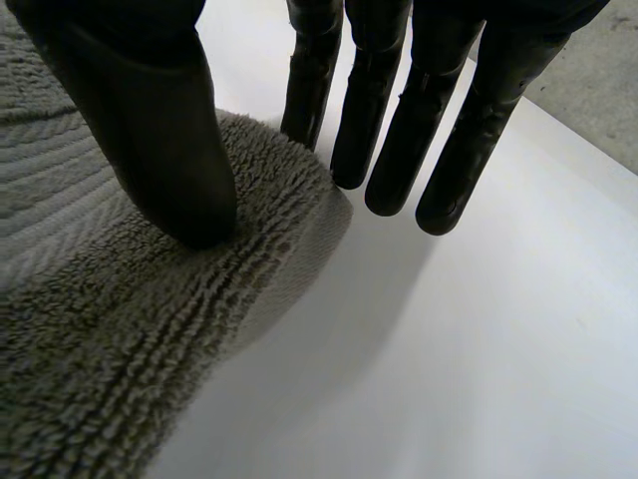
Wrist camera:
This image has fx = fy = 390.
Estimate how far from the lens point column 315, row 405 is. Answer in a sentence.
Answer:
From where the picture was taken, point column 315, row 405 is about 4.7 inches away.
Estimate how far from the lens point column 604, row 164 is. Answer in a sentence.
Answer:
From where the picture was taken, point column 604, row 164 is about 16.6 inches away.
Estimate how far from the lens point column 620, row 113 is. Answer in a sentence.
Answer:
From where the picture was taken, point column 620, row 113 is about 17.4 inches away.
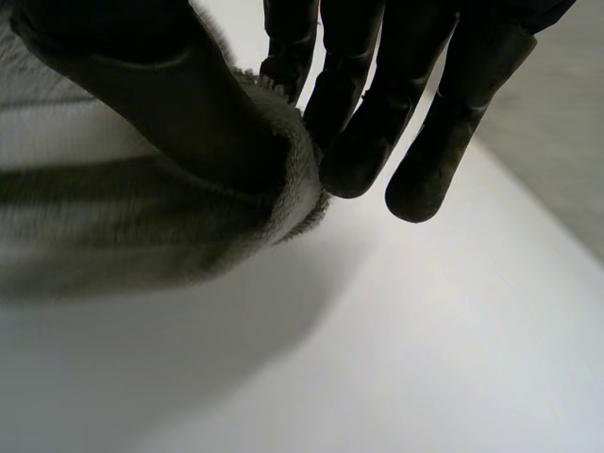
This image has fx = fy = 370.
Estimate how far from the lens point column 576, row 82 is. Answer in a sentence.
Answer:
From where the picture was taken, point column 576, row 82 is about 20.0 inches away.
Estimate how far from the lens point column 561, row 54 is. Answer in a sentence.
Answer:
From where the picture was taken, point column 561, row 54 is about 20.0 inches away.
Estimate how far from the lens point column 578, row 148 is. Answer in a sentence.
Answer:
From where the picture was taken, point column 578, row 148 is about 20.7 inches away.
